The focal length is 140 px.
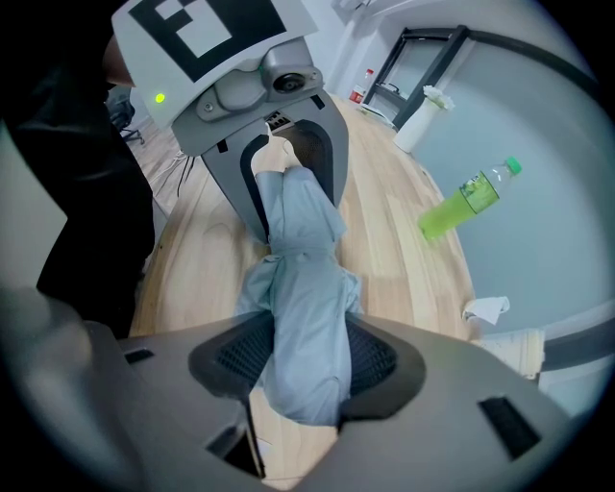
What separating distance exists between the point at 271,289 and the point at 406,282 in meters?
0.217

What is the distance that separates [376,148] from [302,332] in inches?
20.28

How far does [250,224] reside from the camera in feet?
0.389

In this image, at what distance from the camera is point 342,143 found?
108 millimetres

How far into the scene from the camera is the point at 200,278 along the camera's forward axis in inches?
5.30

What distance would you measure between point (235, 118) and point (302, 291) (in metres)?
0.128

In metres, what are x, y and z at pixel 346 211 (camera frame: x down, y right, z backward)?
(-0.048, 0.059, -0.231)

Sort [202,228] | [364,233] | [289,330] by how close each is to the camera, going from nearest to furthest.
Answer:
[289,330]
[202,228]
[364,233]

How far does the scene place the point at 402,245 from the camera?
23.9 cm

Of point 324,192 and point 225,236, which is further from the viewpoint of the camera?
point 225,236

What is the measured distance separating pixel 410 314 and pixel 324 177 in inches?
9.30

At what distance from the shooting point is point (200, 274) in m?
0.136

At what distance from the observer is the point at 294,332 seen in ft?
0.295

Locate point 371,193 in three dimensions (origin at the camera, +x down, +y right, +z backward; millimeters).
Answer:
(-96, 124, -273)

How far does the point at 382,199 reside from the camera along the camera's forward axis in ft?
0.910

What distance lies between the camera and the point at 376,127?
0.518 m

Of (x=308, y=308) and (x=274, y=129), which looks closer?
(x=308, y=308)

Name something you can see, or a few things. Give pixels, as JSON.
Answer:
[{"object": "crumpled tissue", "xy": [484, 309]}]
